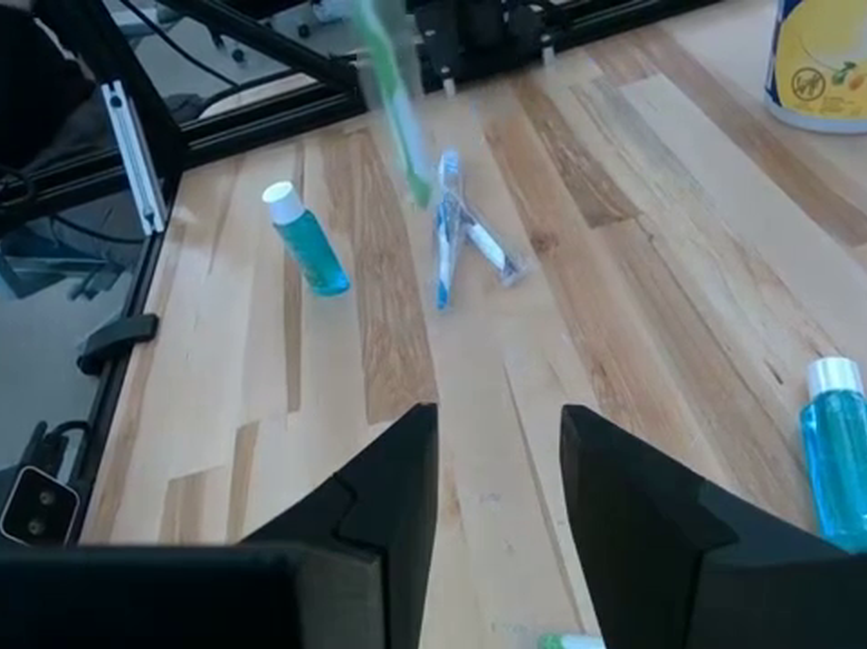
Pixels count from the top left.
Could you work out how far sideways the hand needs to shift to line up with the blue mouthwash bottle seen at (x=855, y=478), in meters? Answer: From here, 0.17m right.
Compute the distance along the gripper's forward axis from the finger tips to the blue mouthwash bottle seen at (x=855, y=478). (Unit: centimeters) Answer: About 12cm along the axis.
